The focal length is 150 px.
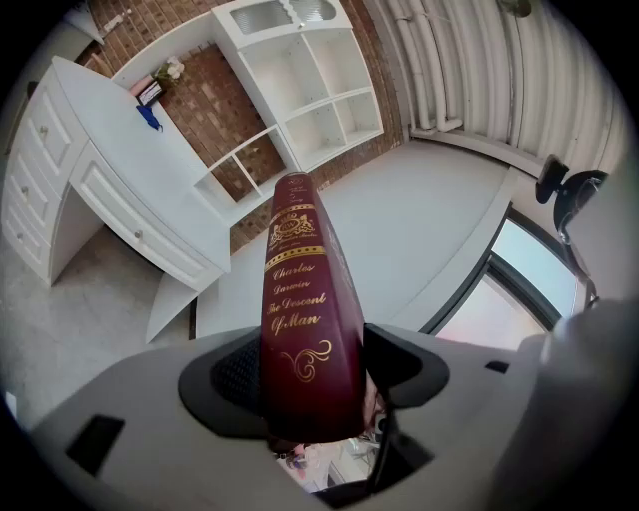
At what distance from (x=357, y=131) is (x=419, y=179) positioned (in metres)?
0.517

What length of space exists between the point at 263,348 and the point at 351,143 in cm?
95.4

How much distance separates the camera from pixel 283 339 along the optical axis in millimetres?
69

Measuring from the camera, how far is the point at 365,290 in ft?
1.820

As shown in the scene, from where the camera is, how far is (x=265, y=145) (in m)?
0.760

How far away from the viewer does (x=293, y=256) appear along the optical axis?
0.315 feet

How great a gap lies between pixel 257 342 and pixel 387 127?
1647mm

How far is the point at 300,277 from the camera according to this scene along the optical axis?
8.8 cm

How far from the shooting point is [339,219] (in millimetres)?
854

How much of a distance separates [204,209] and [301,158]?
502mm

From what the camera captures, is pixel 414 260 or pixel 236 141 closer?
pixel 414 260

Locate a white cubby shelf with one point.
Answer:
(310,90)

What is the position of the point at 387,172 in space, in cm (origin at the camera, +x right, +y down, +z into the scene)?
(50.4, -61.5, 97.9)

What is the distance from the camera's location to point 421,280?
48.8cm

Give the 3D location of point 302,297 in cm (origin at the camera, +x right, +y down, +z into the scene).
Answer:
(-0.9, 2.3, 8.0)

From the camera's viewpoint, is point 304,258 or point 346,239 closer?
point 304,258

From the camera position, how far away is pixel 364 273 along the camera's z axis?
1.964 feet

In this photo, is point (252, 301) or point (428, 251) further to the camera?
point (252, 301)
